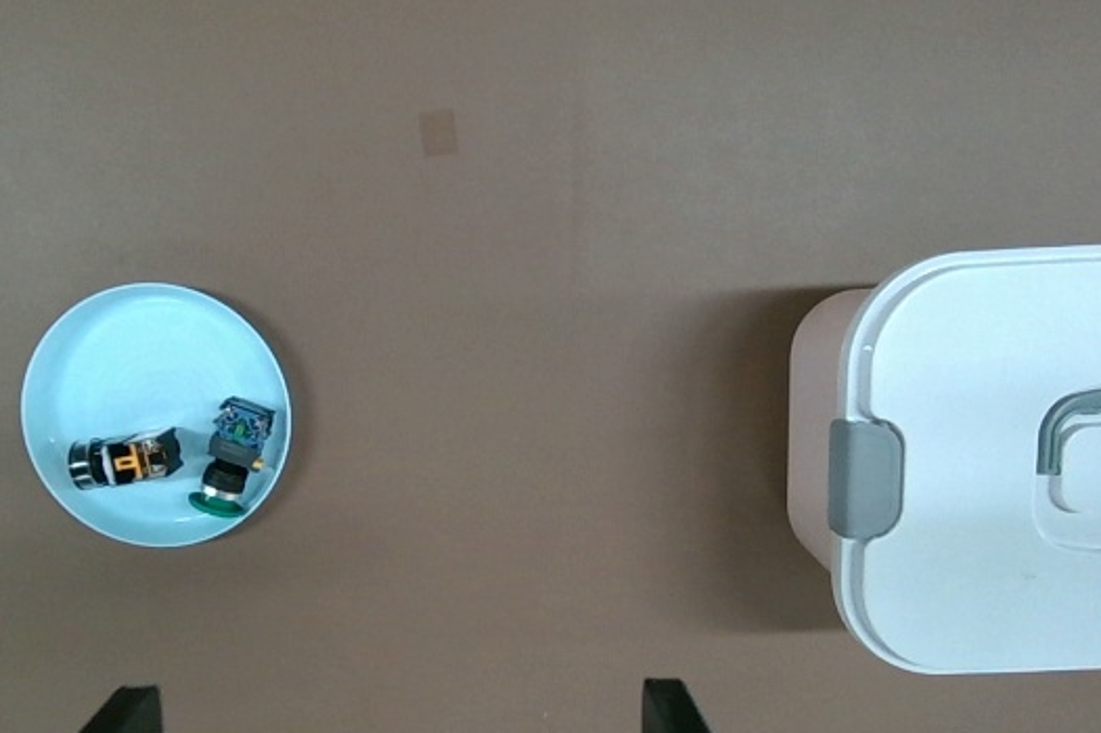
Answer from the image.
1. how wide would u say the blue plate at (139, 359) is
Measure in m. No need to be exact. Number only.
0.18
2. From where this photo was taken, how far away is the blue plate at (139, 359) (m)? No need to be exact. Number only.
0.57
